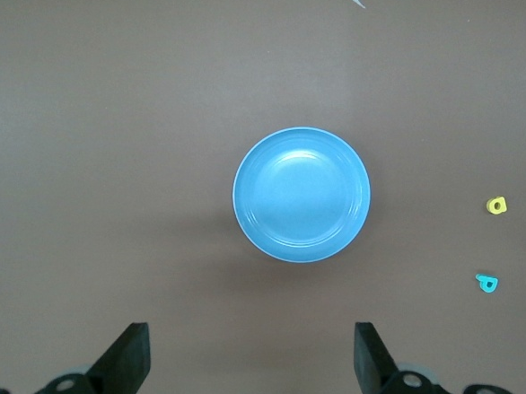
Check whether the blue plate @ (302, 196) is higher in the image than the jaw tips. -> Yes.
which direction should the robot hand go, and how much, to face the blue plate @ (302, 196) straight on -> Right by 5.0 cm, then up by 3.5 cm.
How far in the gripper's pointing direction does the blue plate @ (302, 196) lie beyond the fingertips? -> Approximately 35.9 cm.
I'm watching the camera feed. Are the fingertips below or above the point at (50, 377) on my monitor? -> Above.
